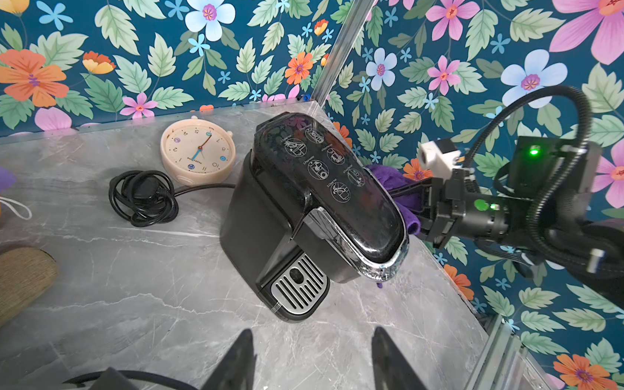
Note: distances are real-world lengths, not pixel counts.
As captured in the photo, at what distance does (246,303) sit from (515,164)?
1.297 feet

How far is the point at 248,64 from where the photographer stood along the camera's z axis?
1.827 feet

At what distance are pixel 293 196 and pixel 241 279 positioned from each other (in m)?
0.22

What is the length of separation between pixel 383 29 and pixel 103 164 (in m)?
0.62

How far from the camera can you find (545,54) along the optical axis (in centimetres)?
40.3

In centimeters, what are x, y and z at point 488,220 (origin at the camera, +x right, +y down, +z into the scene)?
(20.1, 2.7, 27.7)

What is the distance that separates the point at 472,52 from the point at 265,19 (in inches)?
16.04

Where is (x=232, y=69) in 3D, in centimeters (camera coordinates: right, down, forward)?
(-17.0, -25.2, 54.2)

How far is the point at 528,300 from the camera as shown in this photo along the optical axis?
1.768 ft

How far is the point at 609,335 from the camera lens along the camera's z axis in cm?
45.4

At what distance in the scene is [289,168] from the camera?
0.806 ft

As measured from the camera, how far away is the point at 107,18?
36.4 cm

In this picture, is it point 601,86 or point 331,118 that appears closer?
point 601,86

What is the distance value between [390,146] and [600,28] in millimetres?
391

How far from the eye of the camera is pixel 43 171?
377 millimetres

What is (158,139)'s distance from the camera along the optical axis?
0.48 metres

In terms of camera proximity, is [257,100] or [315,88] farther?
[315,88]

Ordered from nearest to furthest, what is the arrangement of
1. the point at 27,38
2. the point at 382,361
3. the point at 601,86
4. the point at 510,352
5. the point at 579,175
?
the point at 382,361 → the point at 579,175 → the point at 27,38 → the point at 601,86 → the point at 510,352

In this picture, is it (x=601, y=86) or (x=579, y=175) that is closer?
(x=579, y=175)

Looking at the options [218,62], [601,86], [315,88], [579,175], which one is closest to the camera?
[579,175]

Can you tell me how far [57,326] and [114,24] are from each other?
0.39m

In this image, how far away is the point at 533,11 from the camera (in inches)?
15.67

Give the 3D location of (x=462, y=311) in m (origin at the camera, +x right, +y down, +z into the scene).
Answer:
(0.345, 0.250, 0.556)
